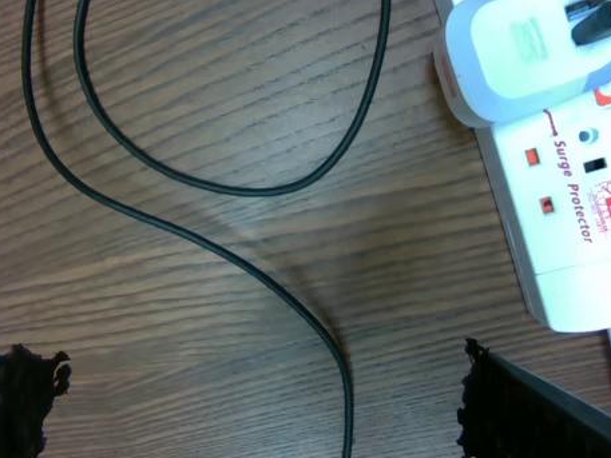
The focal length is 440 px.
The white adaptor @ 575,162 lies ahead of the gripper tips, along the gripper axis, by 10.6cm.
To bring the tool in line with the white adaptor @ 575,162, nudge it right.
